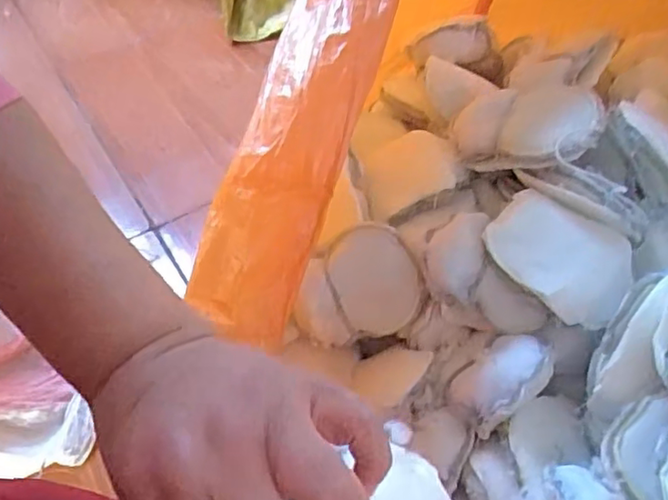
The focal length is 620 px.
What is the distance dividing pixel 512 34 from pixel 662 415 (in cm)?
61.9

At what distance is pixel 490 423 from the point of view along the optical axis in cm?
67.8

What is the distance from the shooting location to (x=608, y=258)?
2.238ft

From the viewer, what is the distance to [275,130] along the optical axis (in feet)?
2.000

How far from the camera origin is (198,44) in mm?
1478

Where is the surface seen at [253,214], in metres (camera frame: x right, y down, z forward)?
(-0.077, -0.034, 0.588)

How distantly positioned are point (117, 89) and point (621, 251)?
103.0 centimetres

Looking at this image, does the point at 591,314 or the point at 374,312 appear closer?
the point at 591,314

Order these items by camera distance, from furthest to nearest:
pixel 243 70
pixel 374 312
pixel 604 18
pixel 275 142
pixel 243 70, pixel 604 18, pixel 374 312, pixel 275 142

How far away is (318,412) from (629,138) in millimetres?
628

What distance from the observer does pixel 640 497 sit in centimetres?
58.8

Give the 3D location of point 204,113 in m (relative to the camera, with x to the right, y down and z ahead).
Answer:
(-0.292, -0.309, 1.389)

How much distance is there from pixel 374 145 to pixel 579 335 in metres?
0.380

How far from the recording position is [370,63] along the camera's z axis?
0.620 metres

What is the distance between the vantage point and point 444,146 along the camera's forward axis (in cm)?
83.2

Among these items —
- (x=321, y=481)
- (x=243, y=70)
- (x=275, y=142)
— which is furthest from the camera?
(x=243, y=70)

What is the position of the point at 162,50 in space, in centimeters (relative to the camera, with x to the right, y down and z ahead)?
(-41.3, -48.1, 148.3)

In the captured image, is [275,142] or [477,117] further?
[477,117]

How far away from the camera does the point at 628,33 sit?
2.884 feet

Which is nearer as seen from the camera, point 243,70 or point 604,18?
point 604,18

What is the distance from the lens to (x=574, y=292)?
679 mm

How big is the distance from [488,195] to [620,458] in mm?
367
